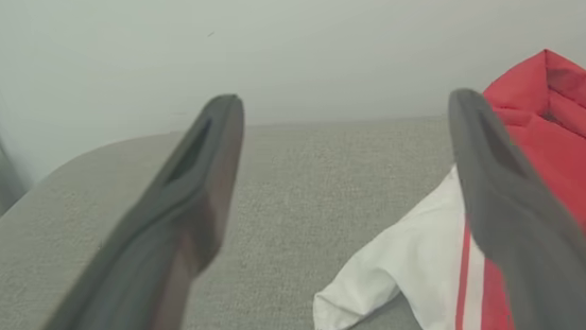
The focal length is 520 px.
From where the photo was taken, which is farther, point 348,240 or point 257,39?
point 257,39

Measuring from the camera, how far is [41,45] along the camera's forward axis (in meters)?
0.706

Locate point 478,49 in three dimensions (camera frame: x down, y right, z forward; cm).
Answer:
(-13.9, 22.4, 60.1)

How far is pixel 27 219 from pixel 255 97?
304 millimetres

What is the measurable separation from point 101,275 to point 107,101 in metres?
0.705

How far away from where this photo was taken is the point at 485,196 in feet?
0.263

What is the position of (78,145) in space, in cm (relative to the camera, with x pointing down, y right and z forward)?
(-3.1, -30.1, 78.9)

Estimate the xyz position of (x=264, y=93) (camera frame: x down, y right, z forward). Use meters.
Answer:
(-0.093, -0.037, 0.687)

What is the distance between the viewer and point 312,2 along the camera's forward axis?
60.6 cm

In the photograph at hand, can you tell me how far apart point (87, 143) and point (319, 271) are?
55.2 cm

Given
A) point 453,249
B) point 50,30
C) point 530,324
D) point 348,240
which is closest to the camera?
point 530,324

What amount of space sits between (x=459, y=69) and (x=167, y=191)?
0.591 meters

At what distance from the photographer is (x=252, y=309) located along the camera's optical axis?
316mm

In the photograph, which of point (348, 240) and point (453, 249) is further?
point (348, 240)

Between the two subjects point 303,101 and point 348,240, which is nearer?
point 348,240

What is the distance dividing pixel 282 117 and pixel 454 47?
9.56 inches

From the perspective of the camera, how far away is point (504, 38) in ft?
1.928

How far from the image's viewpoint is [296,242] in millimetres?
355

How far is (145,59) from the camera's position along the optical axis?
0.690m

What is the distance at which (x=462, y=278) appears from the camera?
271 millimetres

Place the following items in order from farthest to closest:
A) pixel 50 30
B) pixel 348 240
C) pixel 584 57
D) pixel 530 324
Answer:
1. pixel 50 30
2. pixel 584 57
3. pixel 348 240
4. pixel 530 324

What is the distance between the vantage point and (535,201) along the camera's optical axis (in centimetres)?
7.4

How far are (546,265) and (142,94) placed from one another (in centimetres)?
70.1
